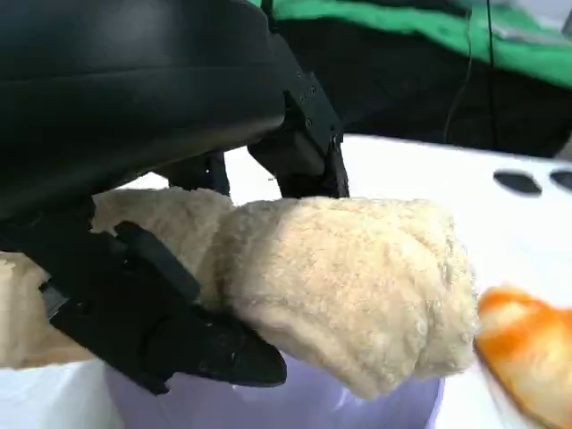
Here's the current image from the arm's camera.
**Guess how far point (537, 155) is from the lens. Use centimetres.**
83.0

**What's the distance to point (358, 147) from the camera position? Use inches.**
18.7

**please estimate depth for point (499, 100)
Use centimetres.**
76.6

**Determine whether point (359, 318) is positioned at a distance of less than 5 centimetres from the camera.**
No

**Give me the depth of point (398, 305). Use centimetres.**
9.3

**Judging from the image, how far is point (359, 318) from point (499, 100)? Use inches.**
33.5

